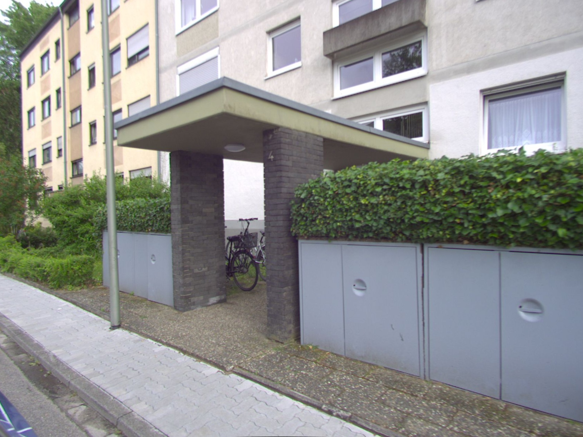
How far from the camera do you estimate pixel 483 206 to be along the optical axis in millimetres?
2605

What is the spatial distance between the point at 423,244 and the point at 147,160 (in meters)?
13.3

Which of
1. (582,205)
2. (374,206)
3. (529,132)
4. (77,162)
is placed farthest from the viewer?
(77,162)

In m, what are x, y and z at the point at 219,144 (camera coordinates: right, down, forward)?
(-0.91, -0.92, 4.57)

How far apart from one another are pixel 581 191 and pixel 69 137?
75.7 feet

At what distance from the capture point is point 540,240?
244cm

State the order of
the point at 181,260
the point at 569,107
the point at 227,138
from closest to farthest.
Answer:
the point at 227,138 < the point at 181,260 < the point at 569,107

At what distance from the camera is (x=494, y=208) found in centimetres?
254

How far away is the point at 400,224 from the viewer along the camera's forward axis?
302 centimetres

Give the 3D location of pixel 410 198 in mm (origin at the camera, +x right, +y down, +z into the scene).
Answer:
(966, -160, 2967)

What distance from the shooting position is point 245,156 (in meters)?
5.69

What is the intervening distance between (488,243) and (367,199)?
1.00 metres

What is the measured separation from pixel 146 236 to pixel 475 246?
5.30 m

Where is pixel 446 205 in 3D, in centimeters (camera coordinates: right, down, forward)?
(117, -9, 279)

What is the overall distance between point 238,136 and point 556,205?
123 inches

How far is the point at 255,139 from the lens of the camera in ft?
14.5

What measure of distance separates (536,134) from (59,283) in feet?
29.9

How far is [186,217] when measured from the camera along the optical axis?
16.7 ft

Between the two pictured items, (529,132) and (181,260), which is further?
(529,132)

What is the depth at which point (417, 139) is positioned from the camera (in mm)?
6737

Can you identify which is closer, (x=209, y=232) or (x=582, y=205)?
(x=582, y=205)

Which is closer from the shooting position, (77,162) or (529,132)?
(529,132)

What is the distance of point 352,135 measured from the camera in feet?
15.8
